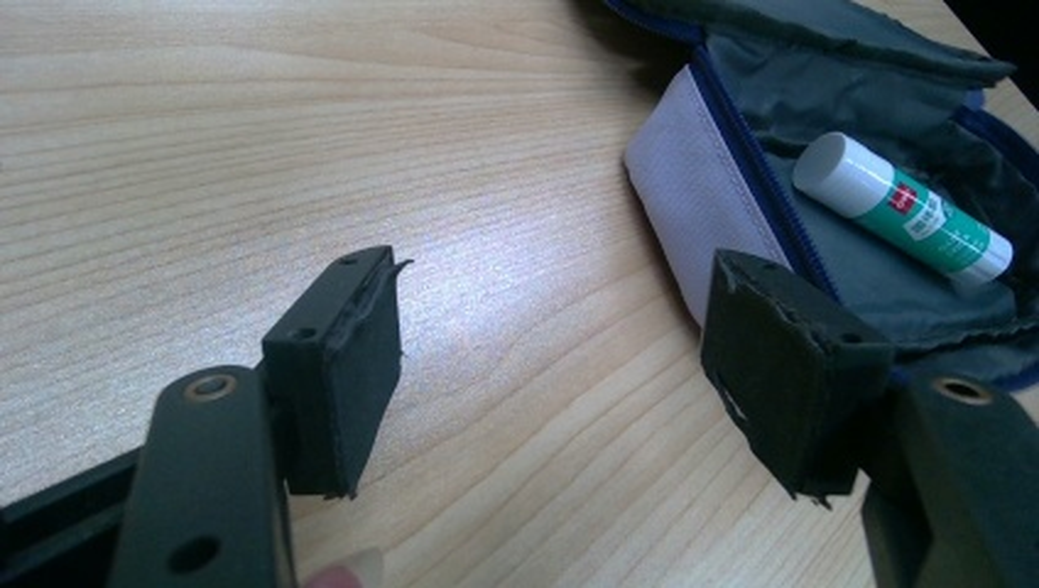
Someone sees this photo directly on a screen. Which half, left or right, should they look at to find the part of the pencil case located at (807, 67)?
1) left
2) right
2) right
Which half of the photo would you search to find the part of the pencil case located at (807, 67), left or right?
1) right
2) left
1) right
